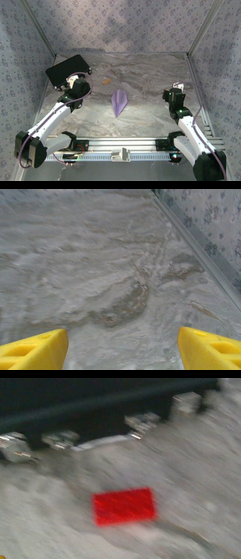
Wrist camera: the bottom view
Looking at this picture, how long is the small red block at (x=123, y=506) (centimeters)?
Answer: 6.5
Can I get the width of the small red block at (x=123, y=506) (centimeters)?
Answer: 3.4
